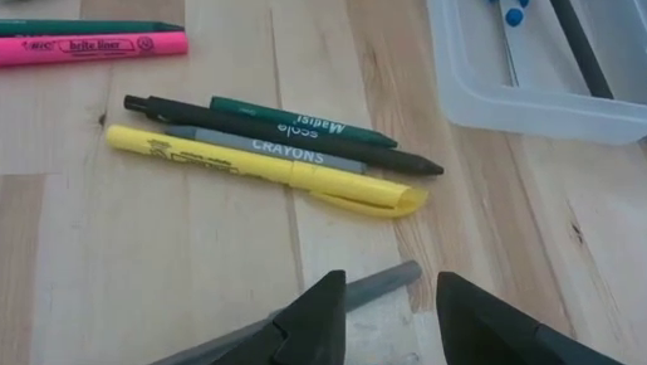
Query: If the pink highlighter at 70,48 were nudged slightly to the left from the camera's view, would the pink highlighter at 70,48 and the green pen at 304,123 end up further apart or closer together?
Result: further apart
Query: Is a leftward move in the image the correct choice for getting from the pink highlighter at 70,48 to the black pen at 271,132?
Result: no
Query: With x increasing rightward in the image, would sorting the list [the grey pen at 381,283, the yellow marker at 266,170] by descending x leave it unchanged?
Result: yes
